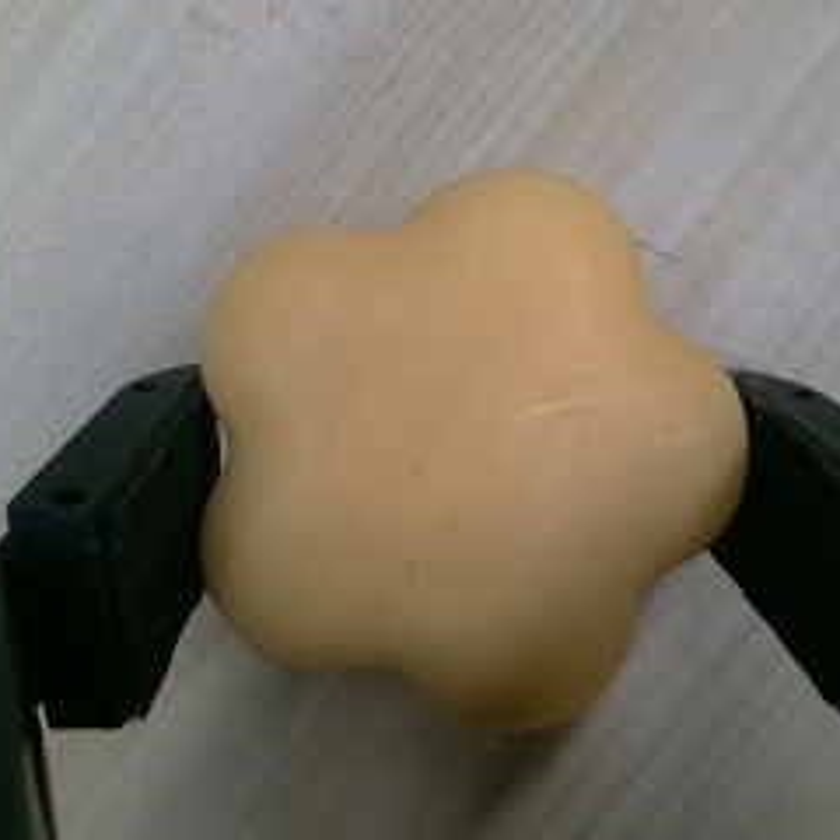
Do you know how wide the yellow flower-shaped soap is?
Close to 5.7 cm.
